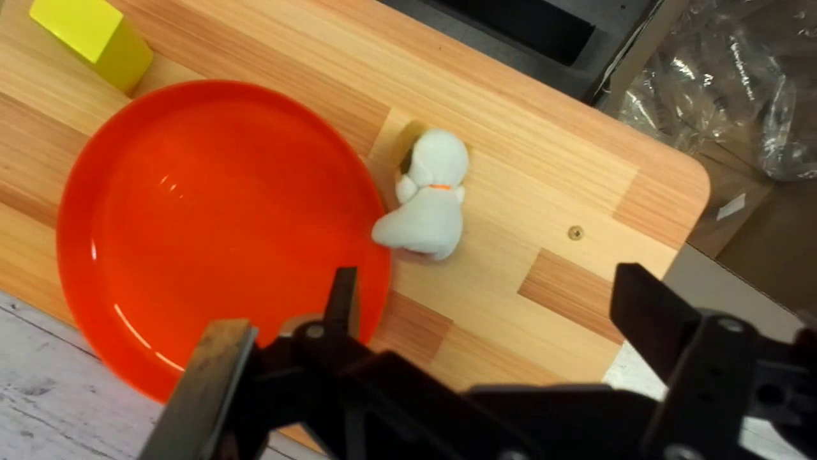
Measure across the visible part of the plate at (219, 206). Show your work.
Real size ≈ 17.9 cm
Edge pixels: (60, 276), (373, 182)
Apparent size = √((373 − 60)² + (276 − 182)²) = 327 px
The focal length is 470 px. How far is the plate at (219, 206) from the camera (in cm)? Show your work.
Distance = focal length × real size ÷ apparent size = 470 × 17.9 ÷ 327 = 25.7 cm
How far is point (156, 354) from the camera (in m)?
0.272
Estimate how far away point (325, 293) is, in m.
0.273
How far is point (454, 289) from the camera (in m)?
0.273
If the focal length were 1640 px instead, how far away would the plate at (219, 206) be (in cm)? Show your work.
Distance = focal length × real size ÷ apparent size = 1640 × 17.9 ÷ 327 = 89.8 cm
